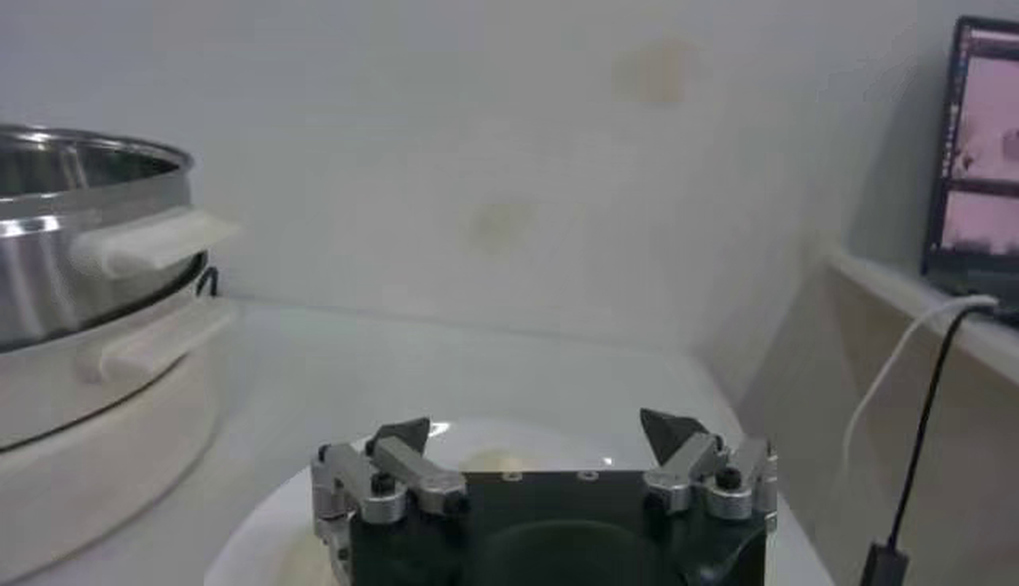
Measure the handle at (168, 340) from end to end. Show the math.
Real size ≈ 10.6 cm
Opposite edges: (92, 378), (234, 309)
Apparent size = √((234 - 92)² + (378 - 309)²) = 158 px
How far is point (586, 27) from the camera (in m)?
0.542
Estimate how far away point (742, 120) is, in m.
0.570
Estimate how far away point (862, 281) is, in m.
0.610
